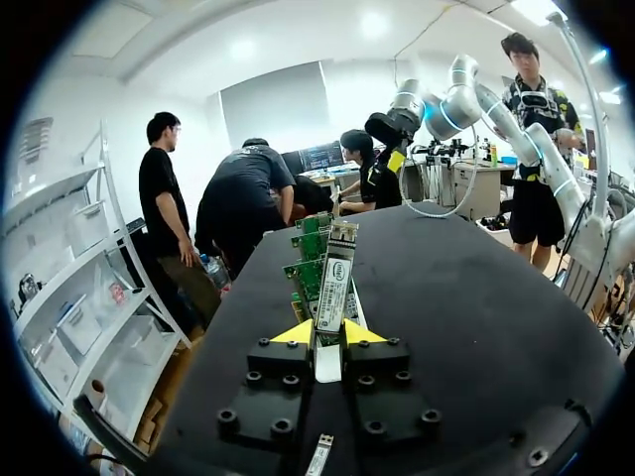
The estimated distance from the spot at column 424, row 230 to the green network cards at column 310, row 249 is 40.1 cm.
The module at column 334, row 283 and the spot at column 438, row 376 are 19.9 cm apart.
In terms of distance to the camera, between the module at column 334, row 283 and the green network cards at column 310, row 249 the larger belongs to the green network cards.
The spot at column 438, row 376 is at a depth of 18.4 cm.
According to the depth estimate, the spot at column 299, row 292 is 20.2 cm from the camera.
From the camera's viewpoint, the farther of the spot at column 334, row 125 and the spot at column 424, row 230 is the spot at column 334, row 125.
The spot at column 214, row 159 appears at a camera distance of 284.4 cm.
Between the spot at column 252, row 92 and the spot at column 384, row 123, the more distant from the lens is the spot at column 252, row 92.
